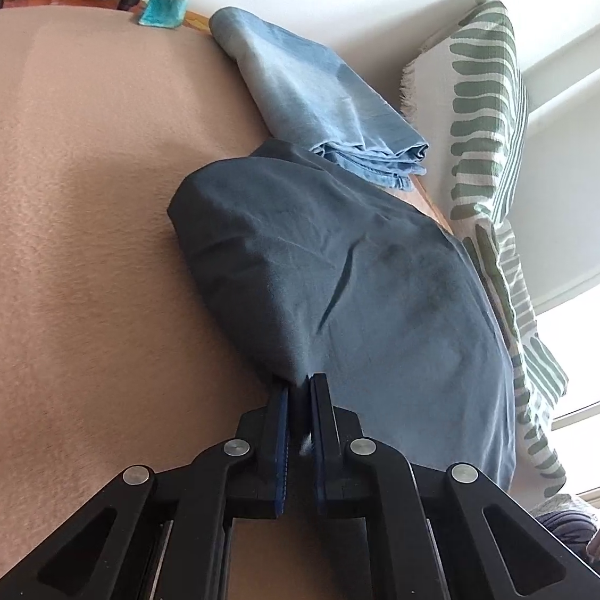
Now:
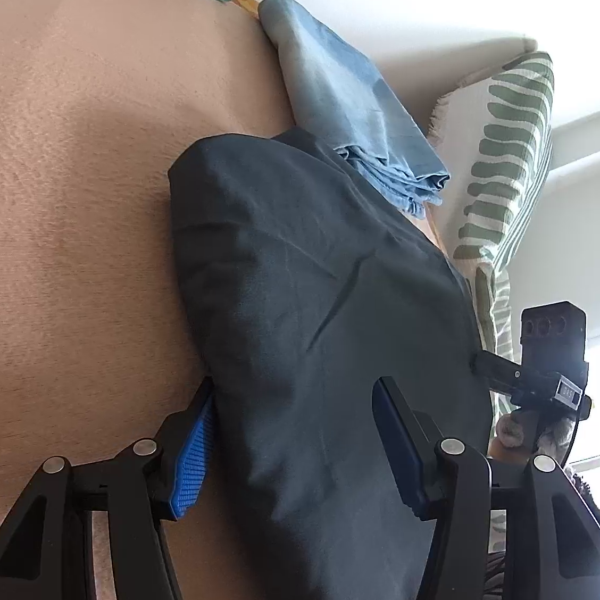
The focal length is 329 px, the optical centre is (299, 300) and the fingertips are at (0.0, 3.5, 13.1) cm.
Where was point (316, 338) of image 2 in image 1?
[323, 322]
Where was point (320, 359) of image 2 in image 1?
[329, 341]
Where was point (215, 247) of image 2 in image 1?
[227, 261]
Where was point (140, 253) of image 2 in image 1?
[158, 289]
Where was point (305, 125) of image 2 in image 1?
[278, 133]
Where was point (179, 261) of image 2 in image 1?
[199, 282]
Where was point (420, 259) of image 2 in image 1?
[412, 232]
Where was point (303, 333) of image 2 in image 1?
[312, 320]
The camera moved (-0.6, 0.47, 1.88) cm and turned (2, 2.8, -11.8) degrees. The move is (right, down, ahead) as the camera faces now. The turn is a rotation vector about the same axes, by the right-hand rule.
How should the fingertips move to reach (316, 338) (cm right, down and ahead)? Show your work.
In image 1: (323, 322)
Lens distortion: small
Without the rotation = (323, 322) rotated by (-2, -2.8, 11.8) degrees = (301, 336)
Parallax in x = 301 - 316 = -15 px
Pixels from centre = 301 - 299 = 2 px
Depth = (focal length · move right - pixels from centre · move ahead) / parallax = (329 · (-0.6) - 2 · 1.88) / (-15) = (-197.4 - 3.76) / (-15) = -201.16 / (-15) = 13.4 cm
Right of the camera = (x - centre x) · depth / focal length = (316 - 299) · 13.4 / 329 = 0.7 cm
Down from the camera = (y - centre y) · depth / focal length = (338 - 300) · 13.4 / 329 = 1.5 cm
Offset = (right, down, depth) - fingertips = (0.7, 1.5, 13.4) - (0.0, 3.5, 13.1) = (0.7, -2.0, 0.3) cm
If I closed now, would that point be between the fingertips? maybe
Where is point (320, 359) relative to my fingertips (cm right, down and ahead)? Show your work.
In image 1: (329, 341)
Lens distortion: too large to triangulate
Depth by eye ≈ 12.8 cm
Right of the camera = (x - centre x) · depth / focal length = (320 - 299) · 12.8 / 329 = 0.8 cm
Down from the camera = (y - centre y) · depth / focal length = (359 - 300) · 12.8 / 329 = 2.3 cm
Offset = (right, down, depth) - fingertips = (0.8, 2.3, 12.8) - (0.0, 3.5, 13.1) = (0.8, -1.2, -0.3) cm
If I closed now, would that point be between the fingertips? maybe
